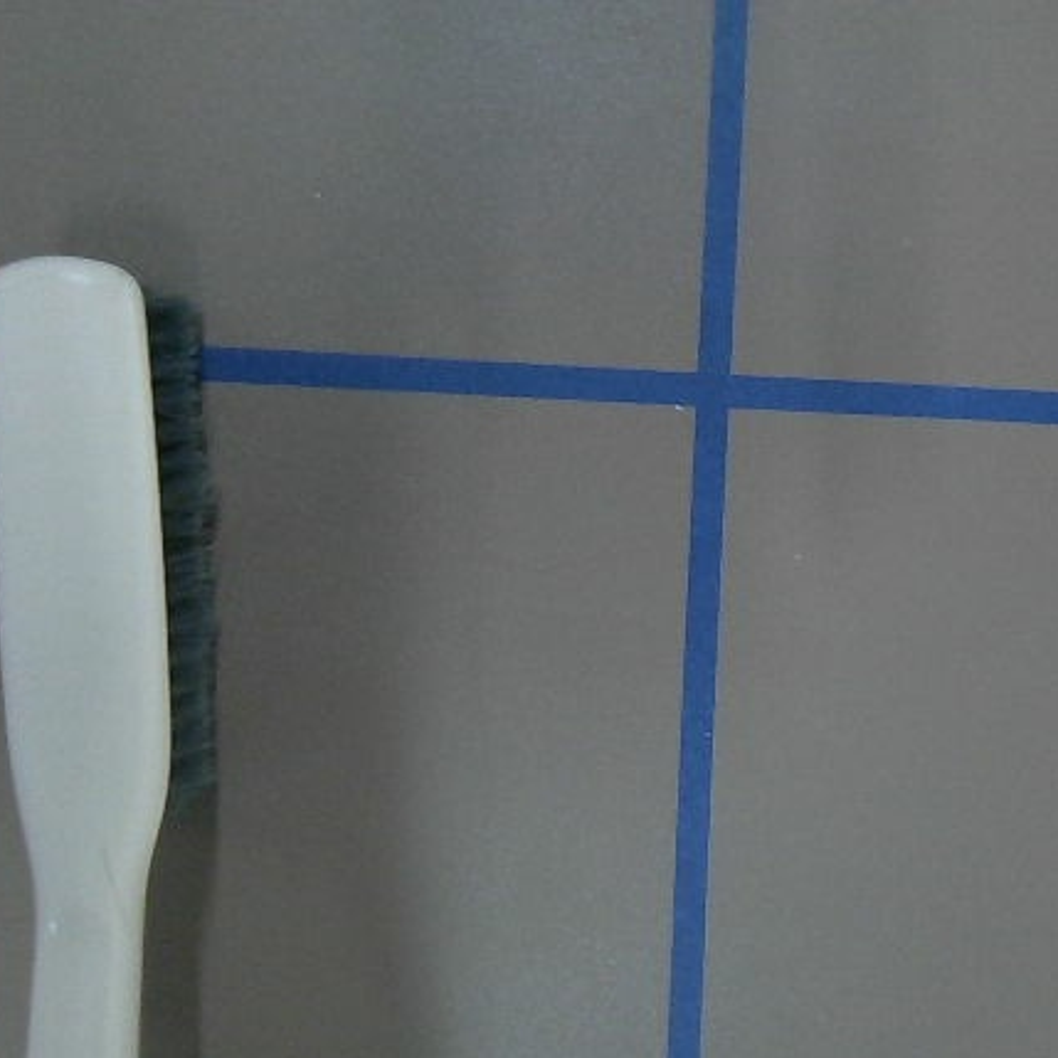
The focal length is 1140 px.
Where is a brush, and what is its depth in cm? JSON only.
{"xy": [102, 506], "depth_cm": 28.1}
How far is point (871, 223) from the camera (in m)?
0.34
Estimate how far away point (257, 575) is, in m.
0.33
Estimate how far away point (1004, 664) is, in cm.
35.0
